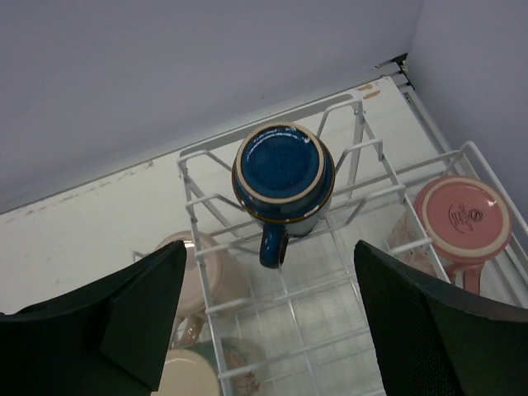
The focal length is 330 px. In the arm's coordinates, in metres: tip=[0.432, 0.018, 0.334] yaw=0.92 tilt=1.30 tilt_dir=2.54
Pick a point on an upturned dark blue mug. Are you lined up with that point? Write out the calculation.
Upturned dark blue mug: at (283, 168)
Spot straight below the gripper: (310, 310)
Gap right in the image ≈ 0.006 m (as if seen from straight overhead; perspective puts the point's pixel left of the landing spot)
Gap up in the image ≈ 0.047 m
Image right, in the arm's axes = (cos(yaw), sin(yaw)) = (cos(0.92), sin(0.92)) = (0.606, 0.796)
Image up, in the arm's axes = (-sin(yaw), cos(yaw)) = (-0.796, 0.606)
Move = gap right · image right + gap up · image up = 0.006 · (0.606, 0.796) + 0.047 · (-0.796, 0.606) = (-0.034, 0.033) m
New position = tip + move = (0.432, 0.018) + (-0.034, 0.033) = (0.398, 0.051) m
Distance to move = √((-0.034)² + 0.033²) = 0.047 m
Lined up (within 0.02 m)? 0.047 ≥ 0.02, so no
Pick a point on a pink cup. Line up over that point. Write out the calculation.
Pink cup: at (463, 219)
Spot straight below the gripper: (310, 310)
Gap right in the image ≈ 0.153 m
Gap up in the image ≈ 0.062 m
Image right, in the arm's axes = (cos(yaw), sin(yaw)) = (cos(0.92), sin(0.92)) = (0.606, 0.796)
Image up, in the arm's axes = (-sin(yaw), cos(yaw)) = (-0.796, 0.606)
Move = gap right · image right + gap up · image up = 0.153 · (0.606, 0.796) + 0.062 · (-0.796, 0.606) = (0.043, 0.159) m
New position = tip + move = (0.432, 0.018) + (0.043, 0.159) = (0.475, 0.177) m
Distance to move = √(0.043² + 0.159²) = 0.165 m
Already lined up (within 0.02 m)? 0.165 ≥ 0.02, so no
